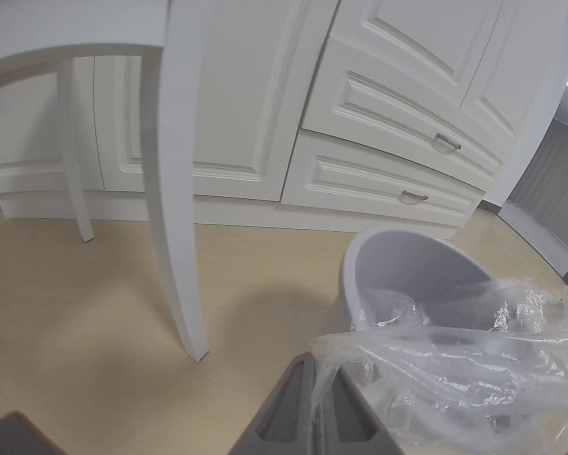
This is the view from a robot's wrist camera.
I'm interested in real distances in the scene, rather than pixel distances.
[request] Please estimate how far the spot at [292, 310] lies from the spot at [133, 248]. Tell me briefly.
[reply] Around 35.5cm.
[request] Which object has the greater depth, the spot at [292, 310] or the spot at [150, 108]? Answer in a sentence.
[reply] That's the spot at [292, 310].
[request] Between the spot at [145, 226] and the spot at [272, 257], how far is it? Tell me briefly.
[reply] Just about 31.2cm.
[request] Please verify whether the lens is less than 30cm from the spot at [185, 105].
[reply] yes
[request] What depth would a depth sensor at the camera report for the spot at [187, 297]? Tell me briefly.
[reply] Close to 19.7cm.
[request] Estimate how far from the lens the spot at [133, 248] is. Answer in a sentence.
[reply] I'd say 42.1cm.
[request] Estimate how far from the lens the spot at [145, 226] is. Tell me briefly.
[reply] Looks like 48.1cm.
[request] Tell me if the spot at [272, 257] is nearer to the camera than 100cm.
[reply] yes
